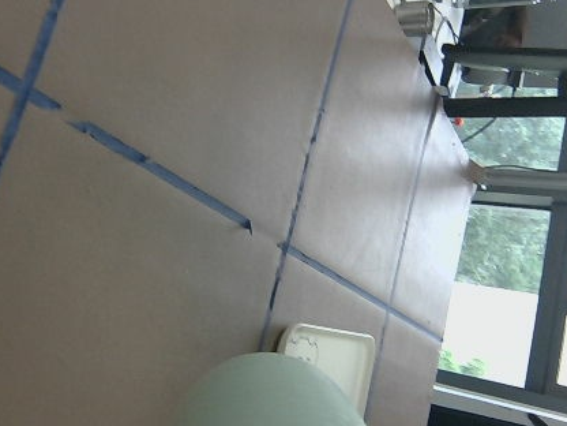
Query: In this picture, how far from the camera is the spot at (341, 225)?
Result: 86.4 centimetres
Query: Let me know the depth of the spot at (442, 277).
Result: 135.9 centimetres
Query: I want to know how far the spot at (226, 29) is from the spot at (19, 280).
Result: 30.5 centimetres
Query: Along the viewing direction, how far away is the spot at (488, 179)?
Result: 143.1 centimetres
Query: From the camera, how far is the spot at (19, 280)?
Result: 40.9 centimetres
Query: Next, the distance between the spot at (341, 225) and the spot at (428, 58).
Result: 41.0 centimetres
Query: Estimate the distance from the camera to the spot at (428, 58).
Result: 110.8 centimetres
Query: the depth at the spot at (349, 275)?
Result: 90.6 centimetres
